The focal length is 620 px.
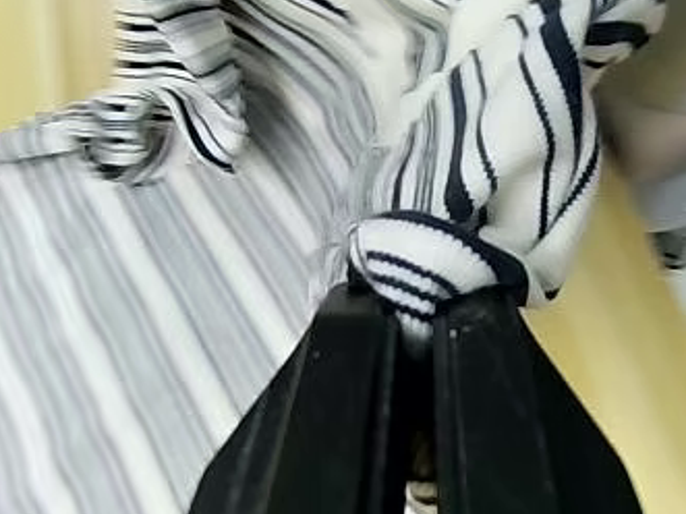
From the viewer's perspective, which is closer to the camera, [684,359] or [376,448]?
[376,448]

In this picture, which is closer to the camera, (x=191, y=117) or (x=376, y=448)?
(x=376, y=448)

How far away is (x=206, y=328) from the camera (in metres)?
0.266

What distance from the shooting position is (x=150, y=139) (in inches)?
11.50

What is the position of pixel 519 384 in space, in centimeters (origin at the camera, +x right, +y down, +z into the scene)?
(1.9, 1.3, 6.4)

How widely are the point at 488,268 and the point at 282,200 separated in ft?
0.673

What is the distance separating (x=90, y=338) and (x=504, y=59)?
23.2 centimetres

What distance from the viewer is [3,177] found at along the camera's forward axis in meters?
0.320

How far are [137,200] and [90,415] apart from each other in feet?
0.306

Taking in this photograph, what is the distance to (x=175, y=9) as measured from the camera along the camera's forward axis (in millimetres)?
210

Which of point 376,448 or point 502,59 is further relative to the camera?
point 502,59

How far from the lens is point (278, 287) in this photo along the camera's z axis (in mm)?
263

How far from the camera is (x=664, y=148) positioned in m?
0.234

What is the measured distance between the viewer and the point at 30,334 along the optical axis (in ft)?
0.944

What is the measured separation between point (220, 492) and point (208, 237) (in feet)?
0.737

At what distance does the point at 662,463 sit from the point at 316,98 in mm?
191

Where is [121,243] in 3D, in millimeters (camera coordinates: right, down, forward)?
(-95, -6, 291)

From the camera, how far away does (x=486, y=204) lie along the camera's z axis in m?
0.086

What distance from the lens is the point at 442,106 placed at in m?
0.097

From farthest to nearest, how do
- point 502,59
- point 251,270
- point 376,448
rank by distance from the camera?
point 251,270
point 502,59
point 376,448

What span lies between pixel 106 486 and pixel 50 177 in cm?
14.3

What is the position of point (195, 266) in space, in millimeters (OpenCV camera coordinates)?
(-61, 4, 277)

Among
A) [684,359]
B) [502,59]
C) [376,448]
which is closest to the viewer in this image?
[376,448]
